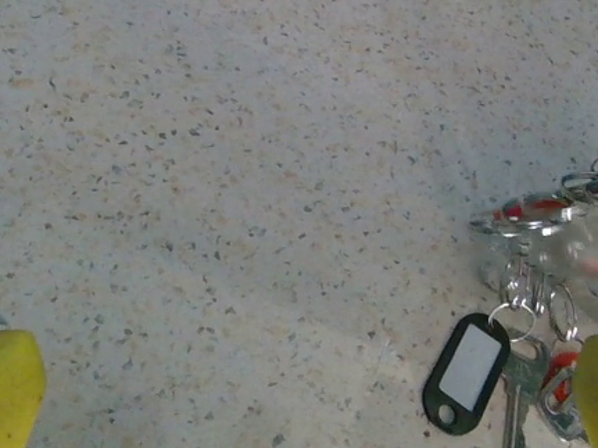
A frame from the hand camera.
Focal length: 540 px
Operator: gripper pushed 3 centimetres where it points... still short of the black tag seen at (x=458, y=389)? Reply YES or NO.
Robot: YES
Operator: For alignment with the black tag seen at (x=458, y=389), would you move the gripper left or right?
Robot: Right
